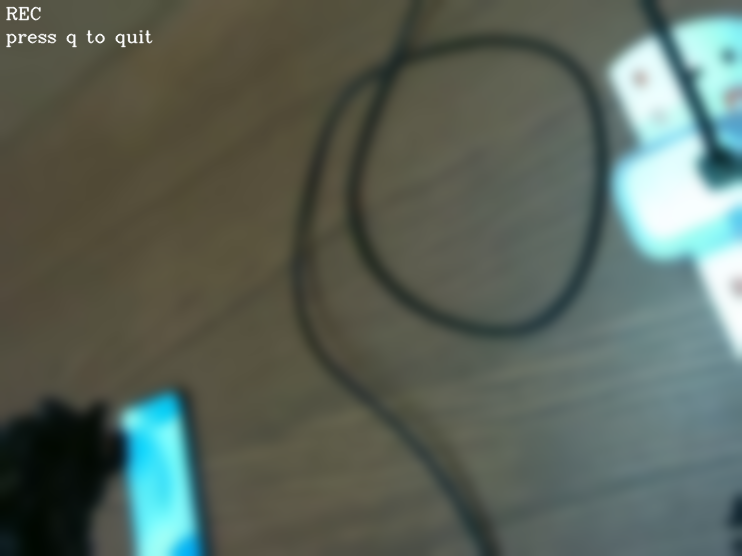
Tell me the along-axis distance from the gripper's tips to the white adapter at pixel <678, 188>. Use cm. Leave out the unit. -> 18.7
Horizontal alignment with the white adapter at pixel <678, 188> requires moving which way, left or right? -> right
